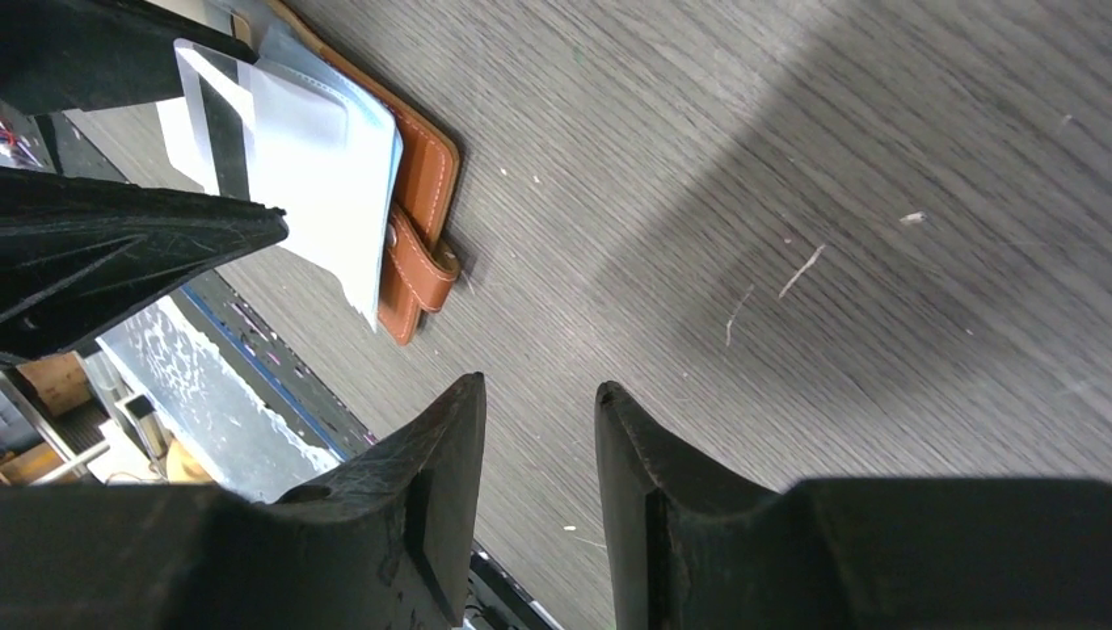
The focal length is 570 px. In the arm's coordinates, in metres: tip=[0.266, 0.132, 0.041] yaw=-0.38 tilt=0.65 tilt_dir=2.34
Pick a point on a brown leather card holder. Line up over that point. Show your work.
Brown leather card holder: at (418, 263)
Spot straight below the gripper: (604, 325)
Error right in the image ≈ -0.067 m
Error up in the image ≈ 0.006 m
Image right, in the arm's axes = (cos(yaw), sin(yaw)) = (cos(-0.38), sin(-0.38)) = (0.929, -0.371)
Image up, in the arm's axes = (-sin(yaw), cos(yaw)) = (0.371, 0.929)
Move = error right × image right + error up × image up = -0.067 × (0.929, -0.371) + 0.006 × (0.371, 0.929) = (-0.060, 0.030) m
Target = tip + move = (0.266, 0.132) + (-0.060, 0.030) = (0.206, 0.162) m
Distance to move = √((-0.060)² + 0.030²) = 0.067 m
Lined up before the move (within 0.02 m)? 0.067 ≥ 0.02, so no
